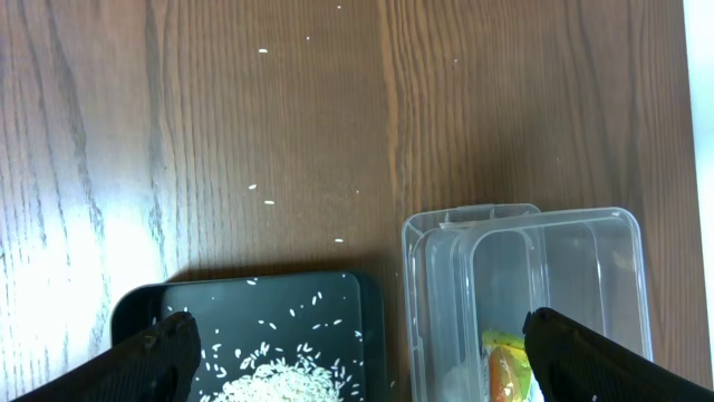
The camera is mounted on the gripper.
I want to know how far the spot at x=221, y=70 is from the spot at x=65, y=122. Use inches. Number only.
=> 4.8
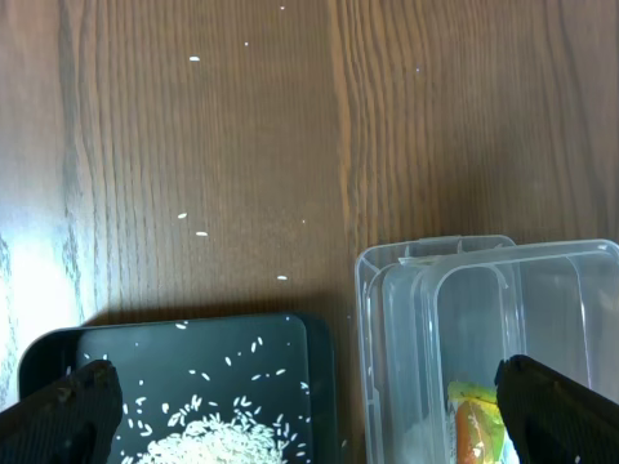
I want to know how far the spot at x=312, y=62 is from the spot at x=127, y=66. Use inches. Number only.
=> 5.3
